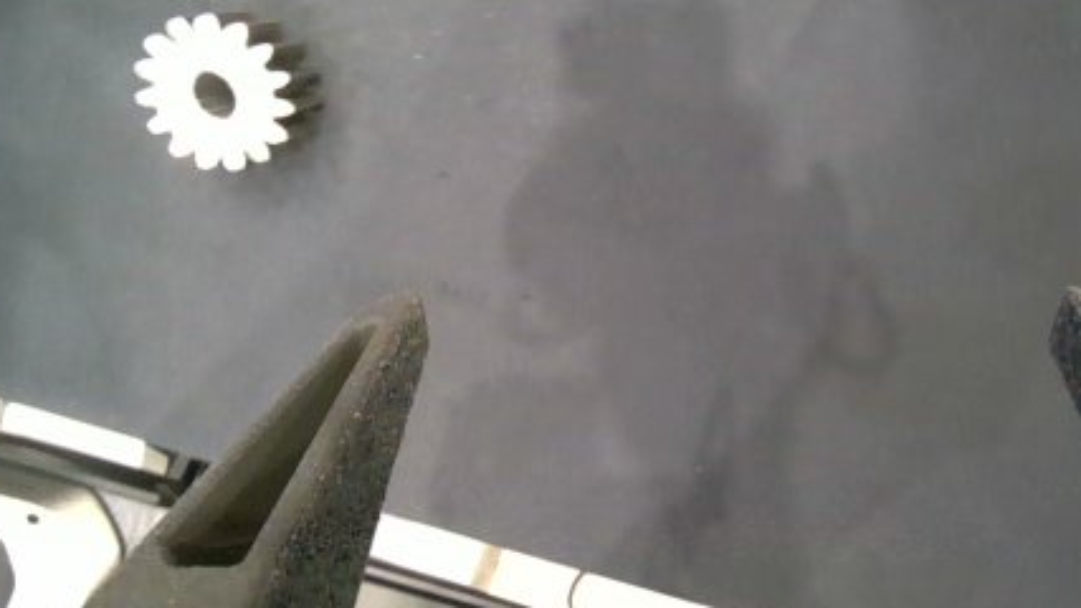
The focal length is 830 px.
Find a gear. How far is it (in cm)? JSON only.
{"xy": [229, 97], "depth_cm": 28.2}
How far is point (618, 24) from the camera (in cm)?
29.2
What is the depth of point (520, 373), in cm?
34.5
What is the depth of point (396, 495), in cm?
36.8
